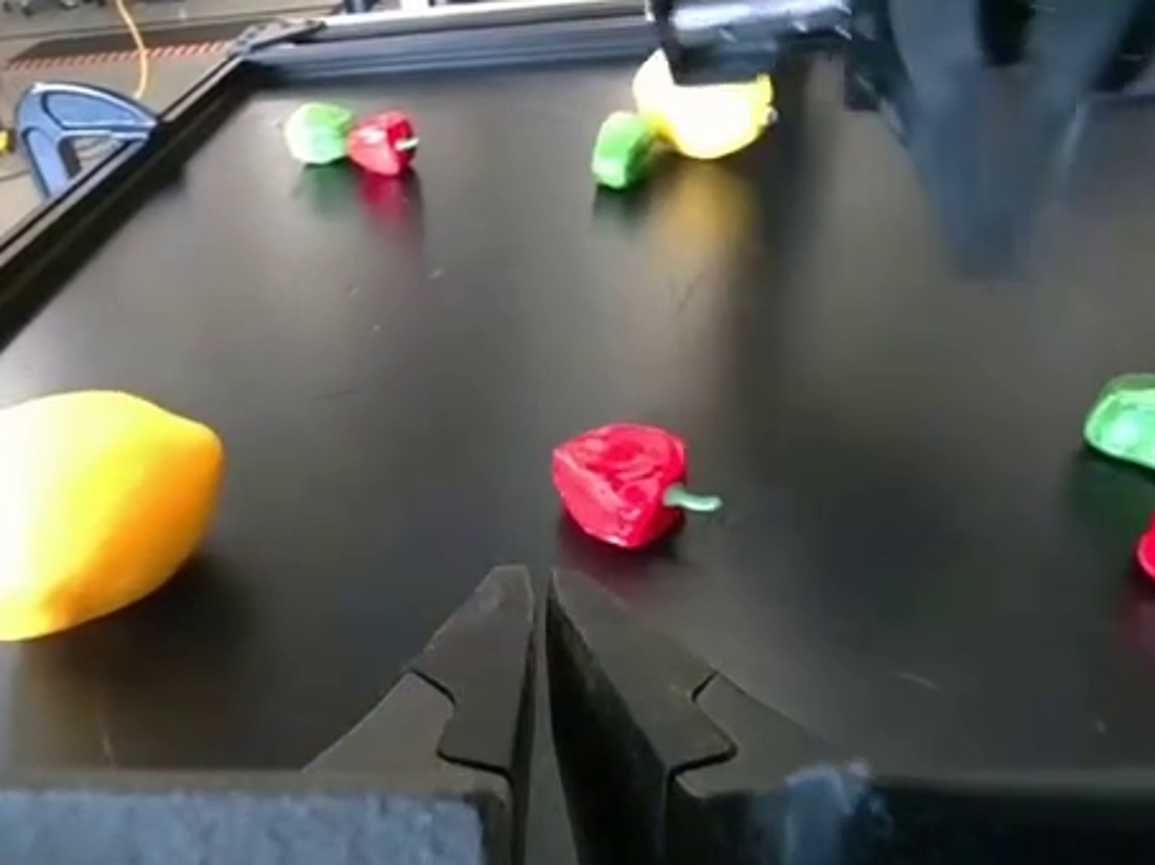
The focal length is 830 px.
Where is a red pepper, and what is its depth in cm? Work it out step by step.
Position in the image: (620, 463)
Edges: (569, 510), (684, 455)
Size in pixels = √((684 - 569)² + (510 - 455)²) = 127 px
True size ≈ 3.3 cm
Depth = focal length × true size / size in pixels = 830 × 3.3 / 127 = 21.6 cm
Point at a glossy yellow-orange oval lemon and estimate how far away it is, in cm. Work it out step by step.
Position in the image: (52, 509)
Edges: (25, 405), (88, 618)
Size in pixels = √((88 - 25)² + (618 - 405)²) = 222 px
True size ≈ 5.5 cm
Depth = focal length × true size / size in pixels = 830 × 5.5 / 222 = 20.6 cm
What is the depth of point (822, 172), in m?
0.370
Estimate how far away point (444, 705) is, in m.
0.068
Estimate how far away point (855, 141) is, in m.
0.391
